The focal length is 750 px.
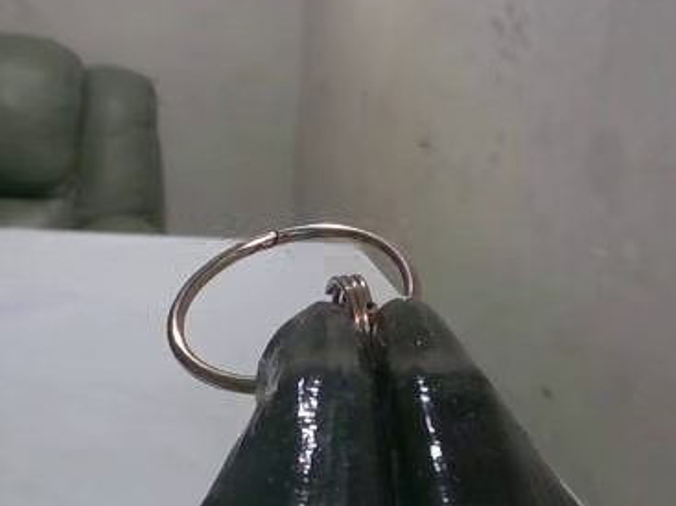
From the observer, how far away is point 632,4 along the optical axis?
622 mm

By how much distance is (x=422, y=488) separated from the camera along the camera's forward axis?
64mm

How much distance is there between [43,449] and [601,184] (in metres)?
0.489

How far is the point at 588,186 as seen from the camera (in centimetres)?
67.1

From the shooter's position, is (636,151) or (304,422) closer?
(304,422)

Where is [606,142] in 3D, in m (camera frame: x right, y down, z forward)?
(0.223, -0.092, 0.646)

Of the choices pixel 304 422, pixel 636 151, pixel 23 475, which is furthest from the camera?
pixel 636 151

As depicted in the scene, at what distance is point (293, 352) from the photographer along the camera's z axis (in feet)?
0.270

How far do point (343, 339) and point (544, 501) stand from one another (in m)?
0.031

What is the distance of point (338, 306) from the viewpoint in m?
0.104

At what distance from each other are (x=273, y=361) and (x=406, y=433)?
21mm

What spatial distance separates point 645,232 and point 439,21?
0.499 m

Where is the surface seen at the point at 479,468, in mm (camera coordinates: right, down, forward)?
(12, 19, 65)

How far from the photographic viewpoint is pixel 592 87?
0.672 metres

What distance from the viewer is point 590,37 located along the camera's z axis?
680mm

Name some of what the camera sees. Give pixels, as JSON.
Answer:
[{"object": "metal key ring", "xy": [286, 304]}]

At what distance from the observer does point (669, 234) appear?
0.561m

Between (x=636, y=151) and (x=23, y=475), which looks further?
(x=636, y=151)
